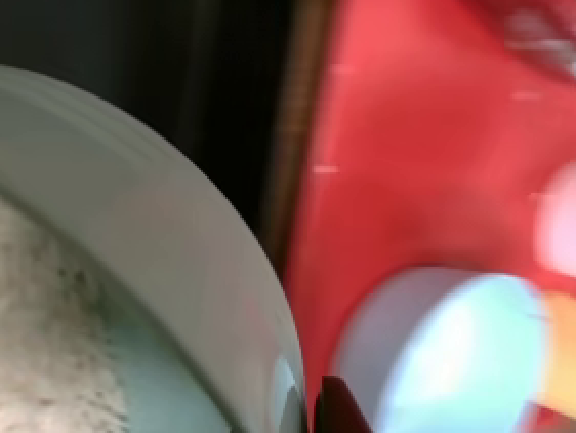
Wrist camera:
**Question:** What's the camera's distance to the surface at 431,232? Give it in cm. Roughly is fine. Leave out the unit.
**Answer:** 33

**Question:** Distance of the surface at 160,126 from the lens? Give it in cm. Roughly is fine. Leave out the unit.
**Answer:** 23

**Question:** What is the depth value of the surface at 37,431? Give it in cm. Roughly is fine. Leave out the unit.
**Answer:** 12

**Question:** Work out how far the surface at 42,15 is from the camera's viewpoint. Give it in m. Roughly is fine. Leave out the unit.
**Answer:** 0.20

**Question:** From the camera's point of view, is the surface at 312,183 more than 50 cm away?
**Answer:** No.

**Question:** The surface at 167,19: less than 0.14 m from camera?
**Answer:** No.

